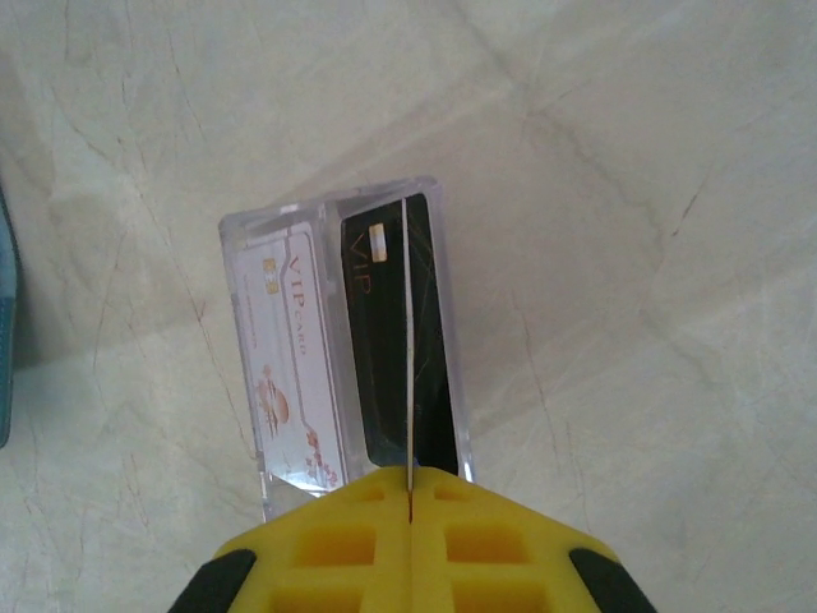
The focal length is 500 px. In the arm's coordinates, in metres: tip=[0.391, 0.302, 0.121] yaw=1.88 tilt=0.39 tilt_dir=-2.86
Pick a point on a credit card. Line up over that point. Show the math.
Credit card: at (381, 339)
Spot straight below the gripper: (408, 429)
Gap right in the image ≈ -0.007 m
Gap up in the image ≈ 0.023 m
Image right, in the arm's axes = (cos(yaw), sin(yaw)) = (cos(1.88), sin(1.88)) = (-0.304, 0.953)
Image up, in the arm's axes = (-sin(yaw), cos(yaw)) = (-0.953, -0.304)
Move = gap right × image right + gap up × image up = -0.007 × (-0.304, 0.953) + 0.023 × (-0.953, -0.304) = (-0.020, -0.014) m
New position = tip + move = (0.391, 0.302) + (-0.020, -0.014) = (0.371, 0.288) m
Distance to move = √((-0.020)² + (-0.014)²) = 0.024 m
Lined up before moving (within 0.02 m)? 0.024 ≥ 0.02, so no
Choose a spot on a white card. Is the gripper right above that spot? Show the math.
White card: at (295, 359)
Spot straight below the gripper: (408, 429)
Gap right in the image ≈ -0.036 m
Gap up in the image ≈ 0.015 m
Image right, in the arm's axes = (cos(yaw), sin(yaw)) = (cos(1.88), sin(1.88)) = (-0.304, 0.953)
Image up, in the arm's axes = (-sin(yaw), cos(yaw)) = (-0.953, -0.304)
Move = gap right × image right + gap up × image up = -0.036 × (-0.304, 0.953) + 0.015 × (-0.953, -0.304) = (-0.003, -0.039) m
New position = tip + move = (0.391, 0.302) + (-0.003, -0.039) = (0.388, 0.263) m
Distance to move = √((-0.003)² + (-0.039)²) = 0.039 m
Lined up (within 0.02 m)? 0.039 ≥ 0.02, so no
